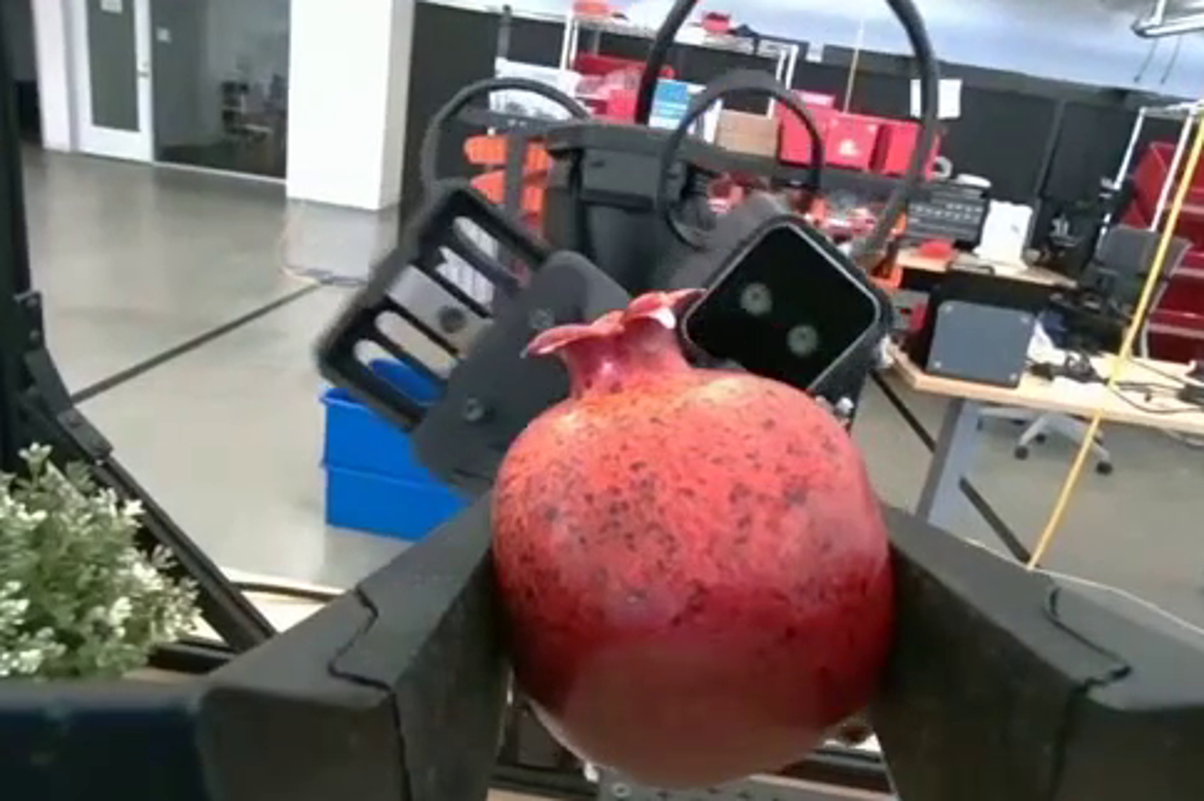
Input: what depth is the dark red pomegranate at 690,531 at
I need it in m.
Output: 0.078 m
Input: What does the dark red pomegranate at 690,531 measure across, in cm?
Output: 4.1 cm
